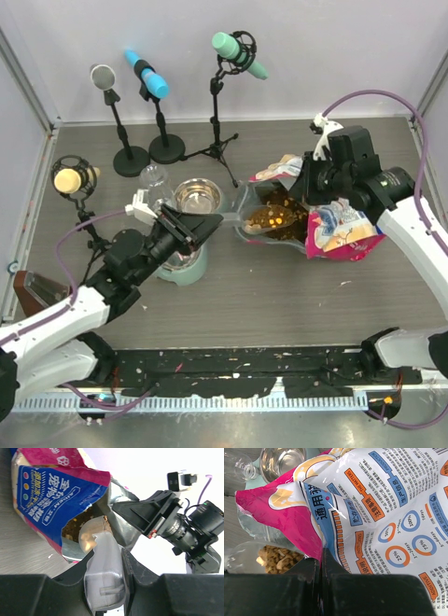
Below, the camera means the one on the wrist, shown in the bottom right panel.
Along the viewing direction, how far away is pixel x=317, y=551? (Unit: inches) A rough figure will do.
Depth: 5in.
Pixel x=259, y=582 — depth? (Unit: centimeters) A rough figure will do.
Roughly 3cm.
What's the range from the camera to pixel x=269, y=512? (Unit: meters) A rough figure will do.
Maybe 0.13m.
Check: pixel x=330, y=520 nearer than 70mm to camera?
No.
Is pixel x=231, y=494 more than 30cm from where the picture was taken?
Yes.
